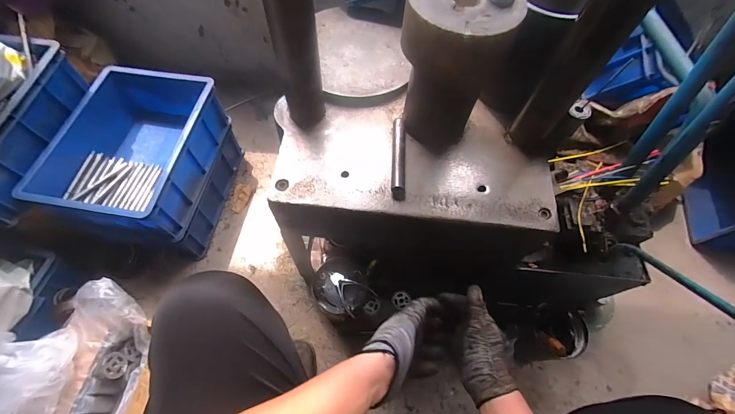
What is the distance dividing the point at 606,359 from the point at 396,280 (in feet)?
1.868

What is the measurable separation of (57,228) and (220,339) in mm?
648

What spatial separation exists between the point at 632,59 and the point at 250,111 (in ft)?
3.504

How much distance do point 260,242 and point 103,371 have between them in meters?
0.424

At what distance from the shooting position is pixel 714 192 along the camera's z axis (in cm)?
101.9

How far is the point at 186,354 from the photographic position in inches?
15.15

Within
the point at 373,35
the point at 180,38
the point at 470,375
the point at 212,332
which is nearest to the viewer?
the point at 212,332

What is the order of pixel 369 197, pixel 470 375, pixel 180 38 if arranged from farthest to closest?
pixel 180 38 → pixel 369 197 → pixel 470 375

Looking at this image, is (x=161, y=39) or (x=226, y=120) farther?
(x=161, y=39)

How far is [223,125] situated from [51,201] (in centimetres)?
40.6

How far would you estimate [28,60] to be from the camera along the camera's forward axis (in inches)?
28.23

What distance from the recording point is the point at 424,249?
0.811 metres

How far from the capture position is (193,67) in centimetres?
118.8

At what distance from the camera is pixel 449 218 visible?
512mm

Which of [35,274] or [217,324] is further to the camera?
[35,274]

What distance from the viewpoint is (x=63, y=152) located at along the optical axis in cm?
76.1

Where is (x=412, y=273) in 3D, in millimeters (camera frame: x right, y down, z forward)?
(113, 168, 833)

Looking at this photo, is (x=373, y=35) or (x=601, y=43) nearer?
(x=601, y=43)

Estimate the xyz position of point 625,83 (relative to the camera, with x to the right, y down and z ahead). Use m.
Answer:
(0.530, -0.254, 0.678)

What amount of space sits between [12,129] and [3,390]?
48.7 cm

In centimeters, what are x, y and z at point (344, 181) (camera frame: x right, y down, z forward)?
(-3.7, -4.1, 53.5)

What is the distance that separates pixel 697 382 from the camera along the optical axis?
81.6 cm

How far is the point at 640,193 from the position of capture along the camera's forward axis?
550mm
